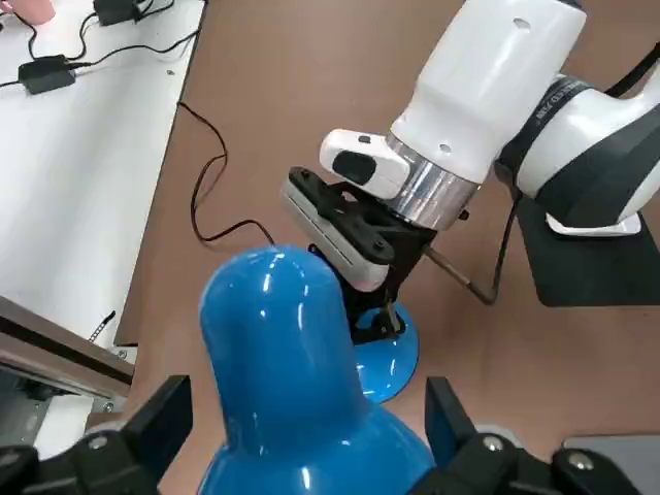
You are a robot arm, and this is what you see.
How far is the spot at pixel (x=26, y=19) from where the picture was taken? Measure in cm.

88.2 cm

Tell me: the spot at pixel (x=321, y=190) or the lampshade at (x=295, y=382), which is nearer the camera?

the lampshade at (x=295, y=382)

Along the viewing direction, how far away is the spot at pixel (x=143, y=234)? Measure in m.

0.576 m

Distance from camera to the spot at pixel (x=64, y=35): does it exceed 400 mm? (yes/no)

yes

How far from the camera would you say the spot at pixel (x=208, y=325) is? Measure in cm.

14.8 cm

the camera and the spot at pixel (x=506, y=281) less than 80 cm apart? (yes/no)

yes

